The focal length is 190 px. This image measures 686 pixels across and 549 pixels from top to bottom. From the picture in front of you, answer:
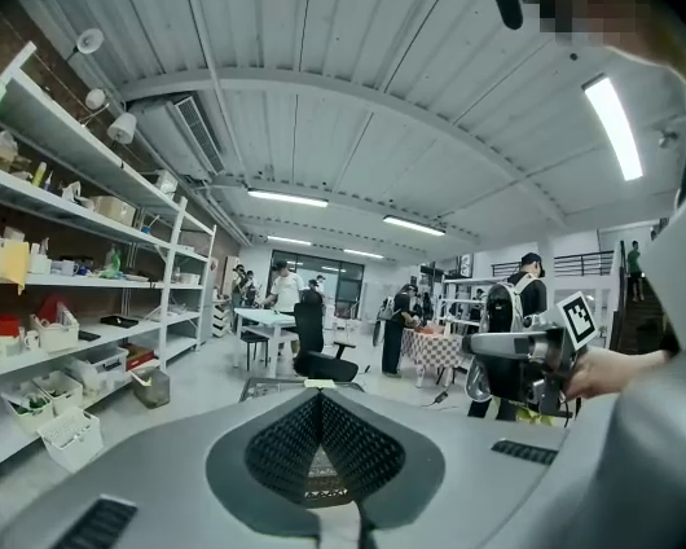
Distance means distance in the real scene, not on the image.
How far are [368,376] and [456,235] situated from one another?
11.015ft

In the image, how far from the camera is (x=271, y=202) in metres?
3.850

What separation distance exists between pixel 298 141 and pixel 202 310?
272.6cm

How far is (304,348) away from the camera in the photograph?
65.43 inches

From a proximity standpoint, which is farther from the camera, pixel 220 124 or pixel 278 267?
pixel 278 267

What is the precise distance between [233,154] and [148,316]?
2.357 meters

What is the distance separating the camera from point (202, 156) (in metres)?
1.880

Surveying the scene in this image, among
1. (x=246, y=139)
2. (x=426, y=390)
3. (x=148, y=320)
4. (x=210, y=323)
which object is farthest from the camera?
(x=210, y=323)

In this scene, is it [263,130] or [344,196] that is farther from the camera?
[344,196]

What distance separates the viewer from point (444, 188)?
8.871 feet

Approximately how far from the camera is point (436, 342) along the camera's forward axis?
2616 millimetres

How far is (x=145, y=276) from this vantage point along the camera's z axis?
1.356m

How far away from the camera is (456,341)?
2673mm

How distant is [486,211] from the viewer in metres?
3.008

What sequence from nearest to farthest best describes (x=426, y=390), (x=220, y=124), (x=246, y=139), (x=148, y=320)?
(x=148, y=320) < (x=220, y=124) < (x=246, y=139) < (x=426, y=390)

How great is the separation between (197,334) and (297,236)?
337.0cm

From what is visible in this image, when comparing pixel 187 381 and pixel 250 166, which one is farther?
pixel 250 166

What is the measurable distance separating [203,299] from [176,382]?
4.896 ft

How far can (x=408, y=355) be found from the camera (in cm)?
291.2

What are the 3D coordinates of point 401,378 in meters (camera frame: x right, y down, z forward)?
(0.964, 1.635, 2.820)

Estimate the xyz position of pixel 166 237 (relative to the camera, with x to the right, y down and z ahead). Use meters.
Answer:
(-2.566, -0.606, 2.220)

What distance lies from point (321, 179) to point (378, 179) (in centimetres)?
86.7

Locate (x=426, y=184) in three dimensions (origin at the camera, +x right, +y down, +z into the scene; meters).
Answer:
(1.234, -1.329, 2.704)
